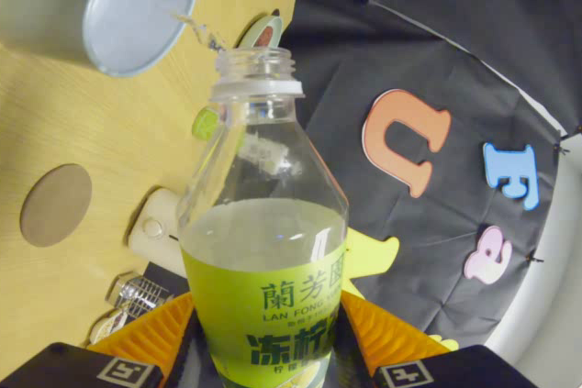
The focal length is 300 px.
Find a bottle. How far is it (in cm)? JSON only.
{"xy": [263, 204], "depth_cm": 9.0}
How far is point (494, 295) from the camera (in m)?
0.806
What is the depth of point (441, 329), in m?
0.787
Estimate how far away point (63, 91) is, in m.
0.210
